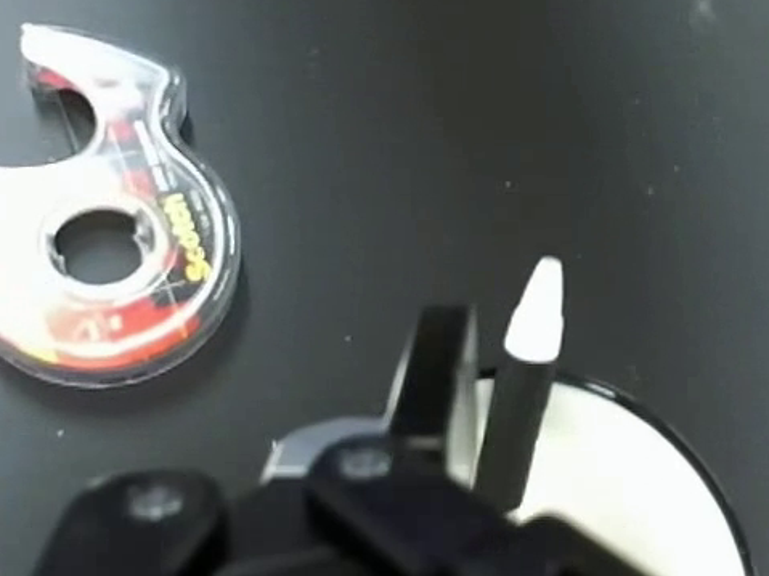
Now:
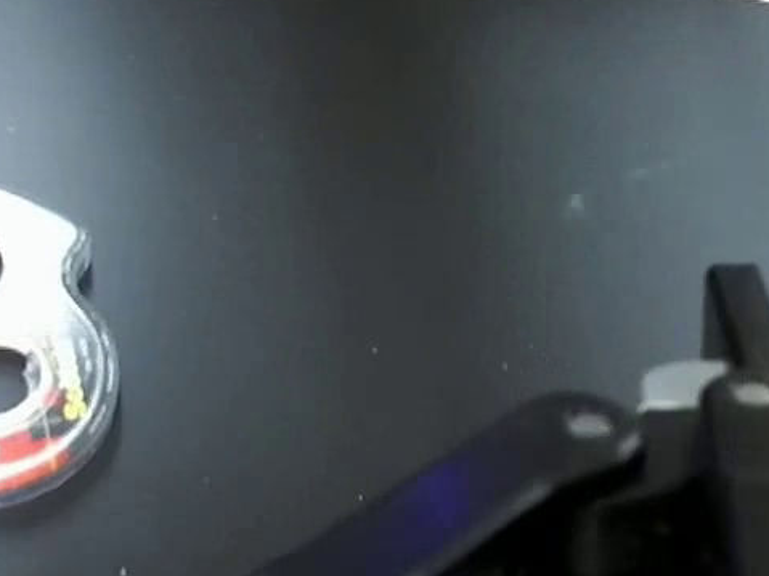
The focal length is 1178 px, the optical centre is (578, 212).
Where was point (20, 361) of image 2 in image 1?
[128, 224]
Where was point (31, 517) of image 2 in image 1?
[166, 393]
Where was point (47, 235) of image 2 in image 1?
[137, 82]
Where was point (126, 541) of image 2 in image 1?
[270, 409]
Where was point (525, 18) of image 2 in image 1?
out of view
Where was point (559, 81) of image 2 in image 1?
out of view
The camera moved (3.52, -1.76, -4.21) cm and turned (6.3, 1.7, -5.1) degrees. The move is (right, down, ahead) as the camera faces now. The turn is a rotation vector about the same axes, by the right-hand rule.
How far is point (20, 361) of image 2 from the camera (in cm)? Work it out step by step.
Same point in image 1: (128, 224)
Lens distortion: small
Without the rotation = (128, 224) rotated by (-6.3, -1.7, 5.1) degrees = (80, 312)
Shift in x = 80 − 20 = 60 px
Pixels from centre = 80 − 578 = -498 px
Depth = (focal length × move right − pixels from centre × move ahead) / shift = (1178 × 3.52 − (-498) × (-4.21)) / 60 = (4146.56 − 2096.58) / 60 = 2049.98 / 60 = 34.2 cm
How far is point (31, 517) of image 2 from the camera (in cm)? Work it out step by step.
Same point in image 1: (166, 393)
Lens distortion: small
Without the rotation = (166, 393) rotated by (-6.3, -1.7, 5.1) degrees = (96, 490)
Shift in x = 96 − 31 = 65 px
Pixels from centre = 96 − 578 = -482 px
Depth = (focal length × move right − pixels from centre × move ahead) / shift = (1178 × 3.52 − (-482) × (-4.21)) / 65 = (4146.56 − 2029.22) / 65 = 2117.34 / 65 = 32.6 cm
